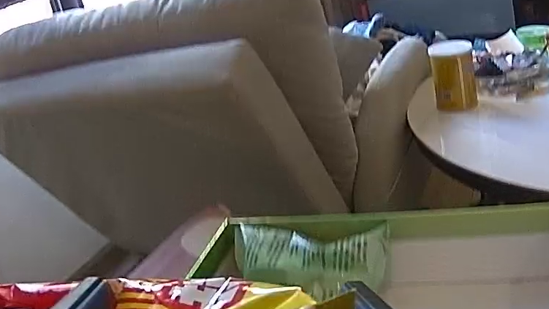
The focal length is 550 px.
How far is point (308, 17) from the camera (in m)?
0.67
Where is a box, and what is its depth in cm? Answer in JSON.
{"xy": [500, 269], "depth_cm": 37.4}
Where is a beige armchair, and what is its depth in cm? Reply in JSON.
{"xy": [150, 111], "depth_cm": 66.0}
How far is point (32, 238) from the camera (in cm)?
133.2
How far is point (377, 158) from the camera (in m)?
0.88
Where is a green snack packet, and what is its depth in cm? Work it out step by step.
Pixel: (281, 256)
Edges: (237, 263), (387, 262)
Apparent size = √((387 − 237)² + (263 − 262)²) = 150 px
Real size ≈ 11.6 cm
Distance from the camera = focal length × real size ÷ apparent size = 550 × 11.6 ÷ 150 = 42.5 cm
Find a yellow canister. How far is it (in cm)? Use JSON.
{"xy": [451, 58], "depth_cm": 90.8}
